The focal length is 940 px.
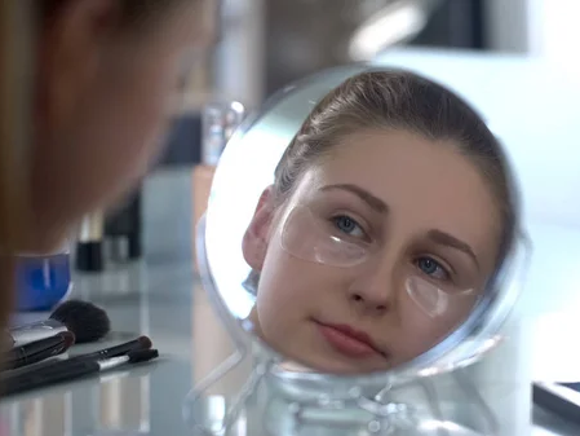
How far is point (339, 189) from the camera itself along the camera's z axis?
62 centimetres

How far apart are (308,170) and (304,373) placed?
14 cm

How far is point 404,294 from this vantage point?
0.59 meters

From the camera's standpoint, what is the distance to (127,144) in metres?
0.40

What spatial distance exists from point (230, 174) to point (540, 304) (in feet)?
1.48

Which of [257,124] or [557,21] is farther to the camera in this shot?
[557,21]

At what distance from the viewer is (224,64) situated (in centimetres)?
316

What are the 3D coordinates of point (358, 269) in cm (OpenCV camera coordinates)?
(4, 3, 60)

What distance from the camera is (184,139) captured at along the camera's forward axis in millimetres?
1743

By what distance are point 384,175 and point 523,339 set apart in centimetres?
28

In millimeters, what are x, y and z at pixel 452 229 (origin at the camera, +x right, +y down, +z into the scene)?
(102, 7, 590)

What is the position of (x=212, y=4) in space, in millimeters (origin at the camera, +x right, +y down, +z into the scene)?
(-37, -103, 457)

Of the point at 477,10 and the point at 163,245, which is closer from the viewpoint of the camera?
the point at 163,245

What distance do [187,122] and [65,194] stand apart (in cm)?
140

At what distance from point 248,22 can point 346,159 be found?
2.62 meters

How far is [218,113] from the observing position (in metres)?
1.08

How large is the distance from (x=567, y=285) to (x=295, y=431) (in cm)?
68

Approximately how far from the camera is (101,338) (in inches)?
28.4

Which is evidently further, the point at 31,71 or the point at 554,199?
the point at 554,199

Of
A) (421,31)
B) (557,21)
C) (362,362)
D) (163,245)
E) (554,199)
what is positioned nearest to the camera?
(362,362)

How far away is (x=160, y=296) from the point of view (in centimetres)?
102

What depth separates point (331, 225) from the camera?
24.5 inches

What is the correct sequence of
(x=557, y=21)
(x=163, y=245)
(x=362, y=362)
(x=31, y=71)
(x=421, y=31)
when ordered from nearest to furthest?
(x=31, y=71) → (x=362, y=362) → (x=163, y=245) → (x=557, y=21) → (x=421, y=31)
